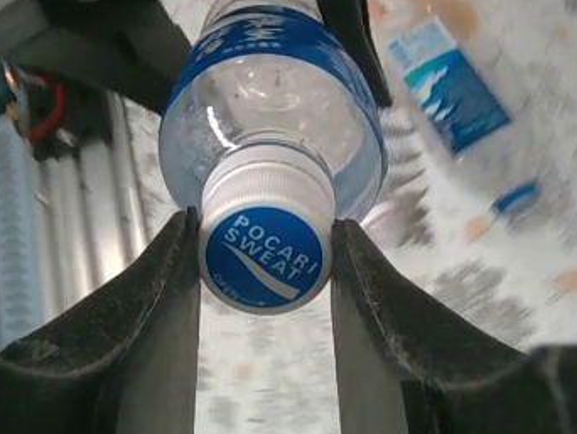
### Say how far the surface at (318, 93) is from the surface at (417, 12).
around 34.5 centimeters

### The surface at (318, 93) is how far from the camera?
around 16.8 centimeters

### Straight-line distance, the surface at (466, 277) to the surface at (243, 63)?
around 29.2 centimeters

### How far off is the surface at (243, 63) from whoever took this picture?
around 16.8 centimeters

### So which is further, the surface at (260, 14) or the surface at (417, 12)?
the surface at (417, 12)

### Note to self: check how much farther the surface at (189, 141) is from the camera than the surface at (208, 271).
around 3.8 centimeters

### In this image, is the surface at (466, 277) over 50 centimeters away from the camera?
nope

### The surface at (208, 271) from the surface at (260, 14), distance?
around 9.2 centimeters

